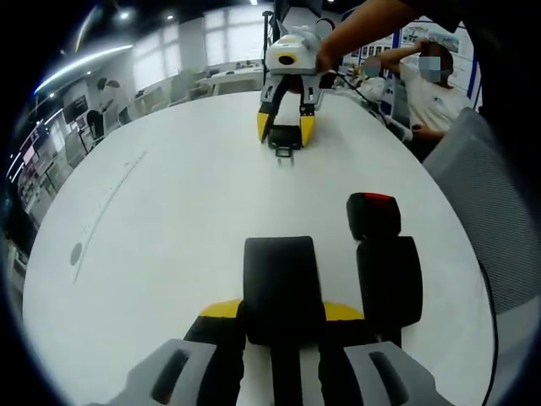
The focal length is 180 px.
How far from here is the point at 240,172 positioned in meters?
0.23

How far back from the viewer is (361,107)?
496mm

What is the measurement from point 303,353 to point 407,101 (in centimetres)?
117.3

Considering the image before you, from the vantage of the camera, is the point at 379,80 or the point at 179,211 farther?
the point at 379,80

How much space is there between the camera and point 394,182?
0.23 m

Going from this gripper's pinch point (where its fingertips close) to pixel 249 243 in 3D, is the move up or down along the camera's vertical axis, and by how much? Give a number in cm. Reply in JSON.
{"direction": "up", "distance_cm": 4.2}

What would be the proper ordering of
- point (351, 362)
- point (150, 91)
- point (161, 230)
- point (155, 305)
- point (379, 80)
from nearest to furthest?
point (351, 362), point (155, 305), point (161, 230), point (379, 80), point (150, 91)

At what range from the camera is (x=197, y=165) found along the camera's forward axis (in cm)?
24.0

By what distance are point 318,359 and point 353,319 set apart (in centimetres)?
5.3

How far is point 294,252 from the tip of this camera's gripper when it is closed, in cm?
3.7

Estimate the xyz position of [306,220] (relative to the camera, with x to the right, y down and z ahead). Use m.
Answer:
(0.028, 0.001, 0.178)

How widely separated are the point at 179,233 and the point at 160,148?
0.24m

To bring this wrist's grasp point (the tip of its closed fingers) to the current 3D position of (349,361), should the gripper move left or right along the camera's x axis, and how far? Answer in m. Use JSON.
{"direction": "right", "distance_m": 0.022}

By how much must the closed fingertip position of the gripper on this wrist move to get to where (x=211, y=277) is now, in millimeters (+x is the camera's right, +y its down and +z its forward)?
(-59, -9, 23)

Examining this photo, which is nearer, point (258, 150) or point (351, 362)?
point (351, 362)

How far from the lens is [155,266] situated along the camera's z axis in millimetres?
140

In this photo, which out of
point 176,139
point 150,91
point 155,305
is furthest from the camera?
point 150,91

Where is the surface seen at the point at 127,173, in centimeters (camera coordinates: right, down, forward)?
(-28.4, -8.5, 24.1)

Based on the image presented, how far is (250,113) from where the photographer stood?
1.258 ft

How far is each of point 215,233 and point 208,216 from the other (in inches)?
0.99

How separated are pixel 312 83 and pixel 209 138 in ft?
0.69

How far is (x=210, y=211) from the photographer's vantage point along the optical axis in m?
0.18

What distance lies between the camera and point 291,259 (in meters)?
0.11

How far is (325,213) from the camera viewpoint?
18.4 centimetres

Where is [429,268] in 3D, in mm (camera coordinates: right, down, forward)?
(165, 54, 139)

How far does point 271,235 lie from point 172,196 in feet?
0.45
